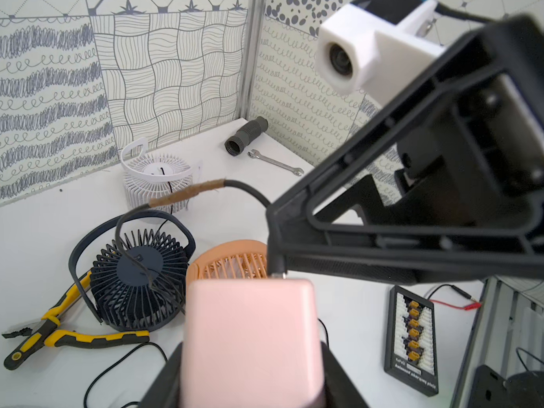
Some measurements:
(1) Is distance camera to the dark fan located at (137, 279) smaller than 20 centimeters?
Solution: No
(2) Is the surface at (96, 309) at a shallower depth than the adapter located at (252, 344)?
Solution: No
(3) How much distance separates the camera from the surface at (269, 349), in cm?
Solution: It's roughly 6.9 centimeters from the lens.
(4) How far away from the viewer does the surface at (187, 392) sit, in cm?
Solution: 6.5 centimeters or so.
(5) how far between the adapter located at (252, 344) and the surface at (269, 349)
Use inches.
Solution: My estimate is 0.2 inches.
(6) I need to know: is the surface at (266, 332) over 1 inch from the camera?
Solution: Yes
